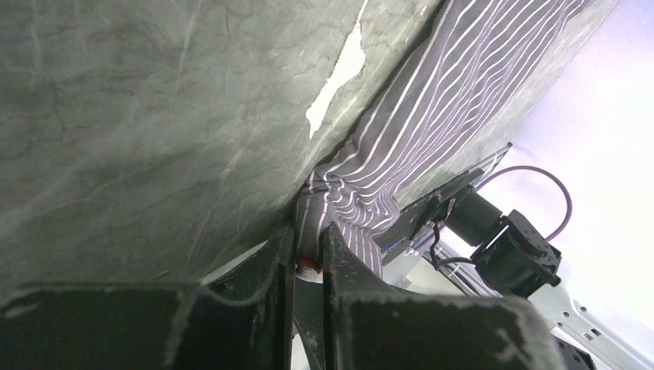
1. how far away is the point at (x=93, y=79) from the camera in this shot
2.3 in.
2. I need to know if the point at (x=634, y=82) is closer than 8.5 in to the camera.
No.
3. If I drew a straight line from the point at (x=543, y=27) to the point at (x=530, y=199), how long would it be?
23.3 in.
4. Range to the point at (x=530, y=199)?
26.0 in.
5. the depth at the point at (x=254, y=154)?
4.0 in.
